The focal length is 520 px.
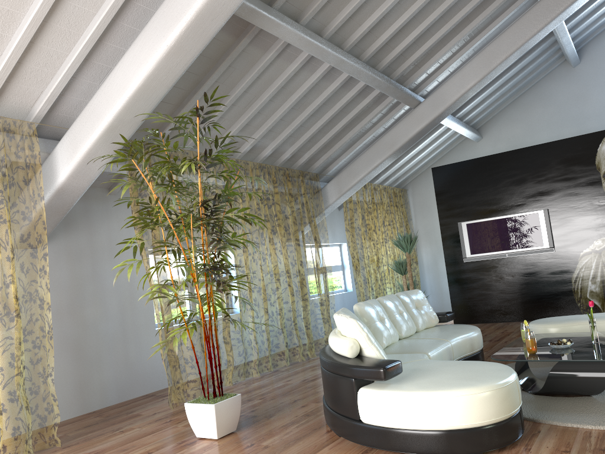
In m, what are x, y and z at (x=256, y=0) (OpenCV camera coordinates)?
(-0.38, -1.86, 4.30)

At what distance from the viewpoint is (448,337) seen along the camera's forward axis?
474 centimetres

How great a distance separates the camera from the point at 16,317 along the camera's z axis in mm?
12305

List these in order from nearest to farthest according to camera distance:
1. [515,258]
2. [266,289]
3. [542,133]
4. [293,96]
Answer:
[293,96], [515,258], [542,133], [266,289]

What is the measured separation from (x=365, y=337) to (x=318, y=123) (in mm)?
3943

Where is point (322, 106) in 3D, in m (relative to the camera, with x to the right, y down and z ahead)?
(0.25, -1.50, 6.52)

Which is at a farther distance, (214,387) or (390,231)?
(390,231)

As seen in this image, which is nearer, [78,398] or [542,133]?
[78,398]

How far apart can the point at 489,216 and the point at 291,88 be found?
161 inches

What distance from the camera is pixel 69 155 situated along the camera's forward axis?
4.25 meters

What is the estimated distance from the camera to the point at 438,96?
23.1 ft

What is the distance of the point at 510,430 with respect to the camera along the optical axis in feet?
9.55

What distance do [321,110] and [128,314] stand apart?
11.0ft

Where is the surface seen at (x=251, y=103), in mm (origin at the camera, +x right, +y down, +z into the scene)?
(-553, -1349, 5736)

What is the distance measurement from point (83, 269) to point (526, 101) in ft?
26.3

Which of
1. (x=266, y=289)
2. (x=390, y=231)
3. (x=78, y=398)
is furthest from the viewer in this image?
(x=390, y=231)

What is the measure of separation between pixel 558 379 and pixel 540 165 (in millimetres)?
4901

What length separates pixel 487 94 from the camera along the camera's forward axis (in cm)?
889

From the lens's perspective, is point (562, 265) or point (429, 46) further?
point (562, 265)

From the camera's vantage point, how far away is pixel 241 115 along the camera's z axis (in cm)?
584

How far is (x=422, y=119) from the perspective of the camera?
7167mm

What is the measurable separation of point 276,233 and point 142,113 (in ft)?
19.5

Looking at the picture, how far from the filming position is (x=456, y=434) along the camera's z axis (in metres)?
2.84
